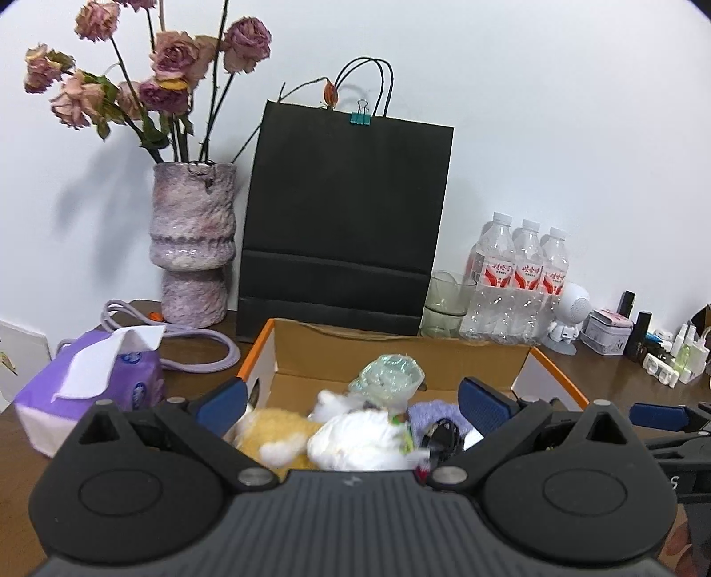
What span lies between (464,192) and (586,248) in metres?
0.30

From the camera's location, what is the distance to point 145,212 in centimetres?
48.5

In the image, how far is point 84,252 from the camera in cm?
49.5

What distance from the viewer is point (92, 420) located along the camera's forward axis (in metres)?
0.07

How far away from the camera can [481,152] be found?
19.20 inches

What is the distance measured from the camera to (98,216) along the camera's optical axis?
0.48 m

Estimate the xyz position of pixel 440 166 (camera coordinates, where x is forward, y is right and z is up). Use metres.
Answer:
(0.385, 0.109, 0.166)

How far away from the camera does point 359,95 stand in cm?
44.9

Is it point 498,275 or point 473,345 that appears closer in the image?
point 473,345

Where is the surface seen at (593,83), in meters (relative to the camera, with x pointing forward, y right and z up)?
(0.432, 0.488, 0.439)

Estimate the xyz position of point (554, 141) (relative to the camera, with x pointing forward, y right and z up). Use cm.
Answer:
(48.0, 37.0, 29.0)

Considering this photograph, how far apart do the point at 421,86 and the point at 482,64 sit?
12.8 centimetres

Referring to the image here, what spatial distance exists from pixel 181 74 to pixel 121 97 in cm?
16.1

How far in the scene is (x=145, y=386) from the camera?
24.1 centimetres

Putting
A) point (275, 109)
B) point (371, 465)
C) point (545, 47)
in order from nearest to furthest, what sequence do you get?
point (371, 465), point (275, 109), point (545, 47)

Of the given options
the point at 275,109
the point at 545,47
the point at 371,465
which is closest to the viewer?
the point at 371,465

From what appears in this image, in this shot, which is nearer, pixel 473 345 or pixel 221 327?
pixel 473 345

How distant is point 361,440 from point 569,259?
1.958 ft

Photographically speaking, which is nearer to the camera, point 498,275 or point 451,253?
point 498,275

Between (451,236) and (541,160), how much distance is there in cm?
23.0

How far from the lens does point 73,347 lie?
0.22 m

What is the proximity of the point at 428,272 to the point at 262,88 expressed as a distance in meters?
0.38

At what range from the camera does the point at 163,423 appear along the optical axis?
0.247 ft
